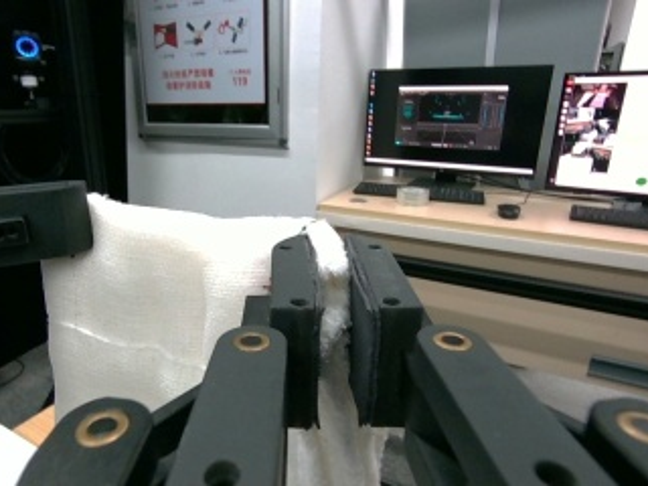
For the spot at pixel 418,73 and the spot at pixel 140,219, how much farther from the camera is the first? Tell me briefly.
By about 4.8 ft.
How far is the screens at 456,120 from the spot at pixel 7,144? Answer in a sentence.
I get 4.9 ft.
